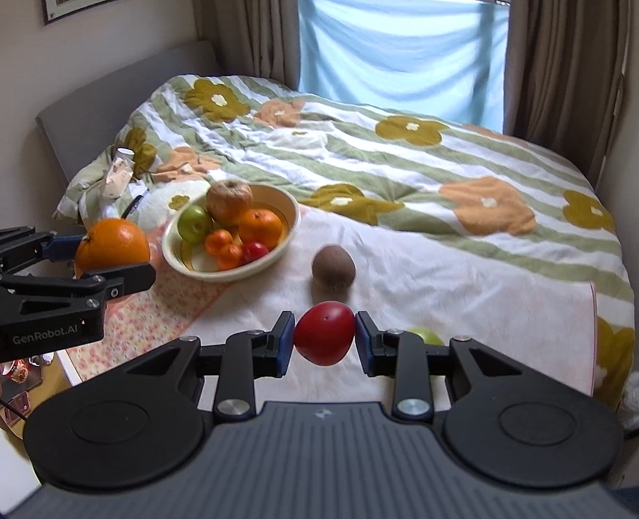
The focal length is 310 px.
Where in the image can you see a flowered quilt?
(400,157)

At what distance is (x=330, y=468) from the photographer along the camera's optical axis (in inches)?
1.68

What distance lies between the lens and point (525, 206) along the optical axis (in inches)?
27.93

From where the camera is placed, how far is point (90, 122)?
37.20 inches

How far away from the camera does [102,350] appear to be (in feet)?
0.999

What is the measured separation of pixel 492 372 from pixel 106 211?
1128 millimetres

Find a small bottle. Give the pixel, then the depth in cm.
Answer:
(119, 176), 89.7 cm

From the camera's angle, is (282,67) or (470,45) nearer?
(470,45)

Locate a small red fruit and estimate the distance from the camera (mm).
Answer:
(324, 339), 130 mm

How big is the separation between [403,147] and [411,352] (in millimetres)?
996

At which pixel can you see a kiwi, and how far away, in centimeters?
[333,267], 34.3 centimeters

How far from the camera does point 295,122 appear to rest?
3.818ft

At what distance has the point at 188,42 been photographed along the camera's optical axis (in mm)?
1321

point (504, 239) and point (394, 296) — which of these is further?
point (504, 239)

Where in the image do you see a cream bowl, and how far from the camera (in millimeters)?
(287, 236), 404 millimeters

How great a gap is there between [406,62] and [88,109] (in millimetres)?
1517

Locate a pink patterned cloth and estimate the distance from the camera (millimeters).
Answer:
(170, 297), 363 millimeters

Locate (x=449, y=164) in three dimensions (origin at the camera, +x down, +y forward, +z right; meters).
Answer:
(-0.301, 0.879, 0.415)

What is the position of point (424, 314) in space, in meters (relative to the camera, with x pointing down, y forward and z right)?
(0.062, 0.323, 0.116)

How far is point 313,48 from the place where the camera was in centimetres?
140.7

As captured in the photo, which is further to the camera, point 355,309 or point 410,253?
point 410,253

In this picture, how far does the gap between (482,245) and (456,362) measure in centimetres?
67.1

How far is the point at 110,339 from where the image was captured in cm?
31.6
